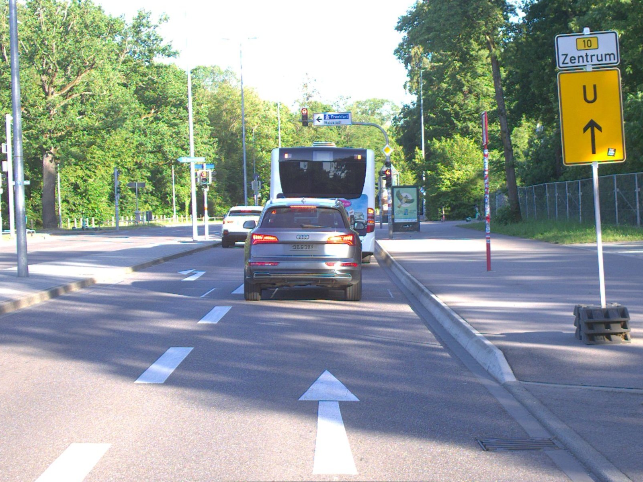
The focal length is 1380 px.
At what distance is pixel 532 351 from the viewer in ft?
42.3

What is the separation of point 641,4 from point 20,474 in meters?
39.4

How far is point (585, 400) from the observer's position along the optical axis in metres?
10.7

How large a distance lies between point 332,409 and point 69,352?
4.53 metres

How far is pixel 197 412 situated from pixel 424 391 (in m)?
2.21

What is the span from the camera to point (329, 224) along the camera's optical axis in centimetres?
2126

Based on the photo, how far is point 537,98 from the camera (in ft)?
250

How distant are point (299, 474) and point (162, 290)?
16.1m

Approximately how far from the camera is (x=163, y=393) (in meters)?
11.1

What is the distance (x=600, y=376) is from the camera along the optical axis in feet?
38.4

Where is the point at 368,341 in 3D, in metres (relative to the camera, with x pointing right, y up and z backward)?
(0.53, -1.13, -15.53)

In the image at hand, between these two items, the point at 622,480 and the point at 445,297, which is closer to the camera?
the point at 622,480

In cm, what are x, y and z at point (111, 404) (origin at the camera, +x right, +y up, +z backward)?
(-160, -124, -1053)

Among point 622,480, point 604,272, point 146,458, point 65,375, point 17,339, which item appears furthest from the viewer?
point 604,272

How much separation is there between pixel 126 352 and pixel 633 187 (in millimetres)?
40708

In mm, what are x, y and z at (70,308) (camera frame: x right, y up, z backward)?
(-3597, -968, -19767)

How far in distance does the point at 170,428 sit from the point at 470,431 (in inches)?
81.1

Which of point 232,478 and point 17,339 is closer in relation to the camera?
point 232,478

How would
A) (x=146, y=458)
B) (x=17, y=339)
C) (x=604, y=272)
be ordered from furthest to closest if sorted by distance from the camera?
(x=604, y=272)
(x=17, y=339)
(x=146, y=458)

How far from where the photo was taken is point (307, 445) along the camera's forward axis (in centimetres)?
885

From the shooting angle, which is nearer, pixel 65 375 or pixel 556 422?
pixel 556 422

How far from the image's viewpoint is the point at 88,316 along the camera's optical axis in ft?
60.1

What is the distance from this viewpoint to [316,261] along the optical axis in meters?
21.0
